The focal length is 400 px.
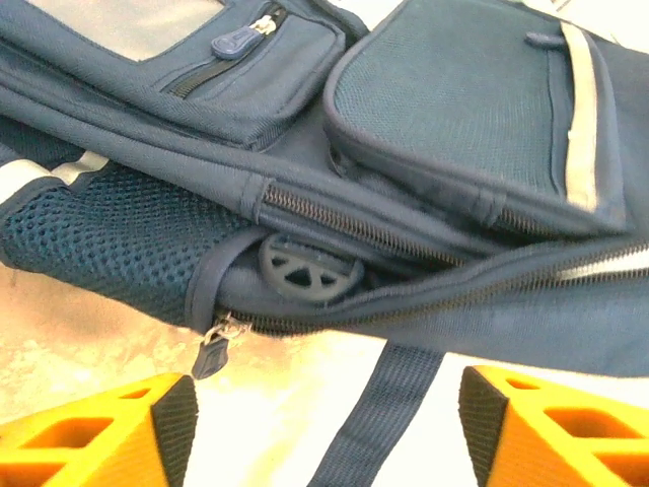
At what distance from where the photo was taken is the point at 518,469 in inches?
2.64

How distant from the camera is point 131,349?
0.618ft

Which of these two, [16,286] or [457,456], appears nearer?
[16,286]

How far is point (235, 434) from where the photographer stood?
19.5cm

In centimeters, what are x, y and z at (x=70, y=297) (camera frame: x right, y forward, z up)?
(-11.7, 18.5, -2.5)

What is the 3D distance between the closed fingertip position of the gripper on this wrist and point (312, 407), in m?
0.138

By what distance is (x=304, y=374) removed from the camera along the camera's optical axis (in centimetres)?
22.4

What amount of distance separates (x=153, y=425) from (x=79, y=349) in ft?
0.431

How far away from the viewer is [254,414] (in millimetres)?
203

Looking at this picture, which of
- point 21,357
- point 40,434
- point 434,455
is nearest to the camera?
point 40,434

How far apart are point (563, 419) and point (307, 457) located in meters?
0.167

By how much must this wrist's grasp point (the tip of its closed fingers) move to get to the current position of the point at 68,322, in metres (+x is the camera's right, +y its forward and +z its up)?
(-0.118, 0.088, -0.001)

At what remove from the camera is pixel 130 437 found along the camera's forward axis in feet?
0.215

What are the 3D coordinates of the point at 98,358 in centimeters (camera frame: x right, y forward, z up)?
(-10.2, 18.1, -5.3)

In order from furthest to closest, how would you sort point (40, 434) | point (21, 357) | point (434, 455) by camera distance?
1. point (434, 455)
2. point (21, 357)
3. point (40, 434)

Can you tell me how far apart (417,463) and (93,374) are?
0.184 meters

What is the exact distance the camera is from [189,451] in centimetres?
9.2

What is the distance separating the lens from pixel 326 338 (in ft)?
0.783

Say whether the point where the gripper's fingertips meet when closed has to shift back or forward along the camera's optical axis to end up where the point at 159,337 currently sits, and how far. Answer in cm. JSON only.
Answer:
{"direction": "forward", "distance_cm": 10.3}

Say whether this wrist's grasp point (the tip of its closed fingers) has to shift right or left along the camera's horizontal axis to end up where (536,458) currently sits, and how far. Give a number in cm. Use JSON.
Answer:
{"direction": "right", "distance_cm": 3.2}

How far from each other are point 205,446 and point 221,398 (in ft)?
0.074

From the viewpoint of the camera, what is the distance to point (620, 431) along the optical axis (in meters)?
0.063

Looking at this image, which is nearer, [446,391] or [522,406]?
[522,406]

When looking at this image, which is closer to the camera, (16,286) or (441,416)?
(16,286)

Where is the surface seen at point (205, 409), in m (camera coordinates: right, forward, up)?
(-0.057, 0.193, -0.081)

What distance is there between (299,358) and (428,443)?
0.100m
